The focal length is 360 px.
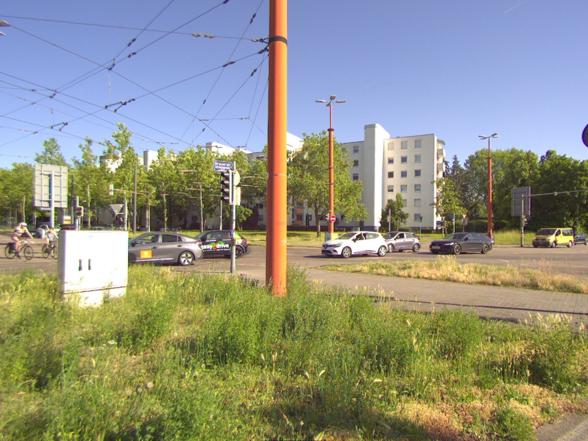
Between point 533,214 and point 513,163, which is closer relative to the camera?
point 533,214

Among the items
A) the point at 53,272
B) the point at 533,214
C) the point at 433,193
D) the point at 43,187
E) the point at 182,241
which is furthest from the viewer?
the point at 433,193

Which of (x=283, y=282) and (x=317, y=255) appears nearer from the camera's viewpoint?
(x=283, y=282)

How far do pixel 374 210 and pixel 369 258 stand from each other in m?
55.0

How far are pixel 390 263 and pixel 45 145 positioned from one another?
199 ft

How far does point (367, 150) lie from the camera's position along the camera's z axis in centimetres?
7103

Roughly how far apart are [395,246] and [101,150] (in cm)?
3807

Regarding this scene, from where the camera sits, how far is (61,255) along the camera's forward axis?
645cm

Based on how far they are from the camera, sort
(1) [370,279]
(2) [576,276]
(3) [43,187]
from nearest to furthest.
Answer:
(1) [370,279] → (2) [576,276] → (3) [43,187]

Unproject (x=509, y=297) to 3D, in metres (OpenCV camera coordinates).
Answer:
(4.68, 1.60, 7.82)

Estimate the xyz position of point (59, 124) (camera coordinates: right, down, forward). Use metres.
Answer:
(-9.51, -3.76, 14.78)

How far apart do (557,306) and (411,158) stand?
2670 inches

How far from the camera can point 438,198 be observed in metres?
57.5

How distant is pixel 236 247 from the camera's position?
20.6 m

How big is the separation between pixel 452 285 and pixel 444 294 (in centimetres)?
135

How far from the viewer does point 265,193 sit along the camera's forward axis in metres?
7.64

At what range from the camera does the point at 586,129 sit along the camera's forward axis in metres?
6.75

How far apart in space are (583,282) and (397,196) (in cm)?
5275

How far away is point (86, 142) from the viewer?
5082 centimetres

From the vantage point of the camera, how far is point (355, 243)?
65.7 feet

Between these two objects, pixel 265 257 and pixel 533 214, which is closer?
pixel 265 257

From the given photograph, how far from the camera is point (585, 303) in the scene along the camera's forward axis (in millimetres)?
7385

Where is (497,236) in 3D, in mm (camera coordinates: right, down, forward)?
(29526, 2285, 52320)
